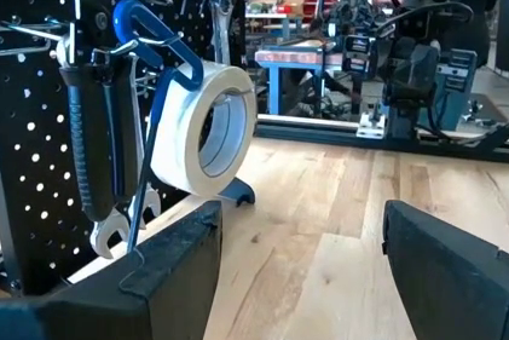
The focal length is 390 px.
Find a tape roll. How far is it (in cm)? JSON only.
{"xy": [196, 163], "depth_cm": 31.4}
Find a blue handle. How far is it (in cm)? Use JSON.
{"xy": [132, 12], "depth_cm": 21.3}
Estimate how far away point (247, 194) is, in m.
0.527
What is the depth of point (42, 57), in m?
0.287
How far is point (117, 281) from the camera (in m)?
0.062
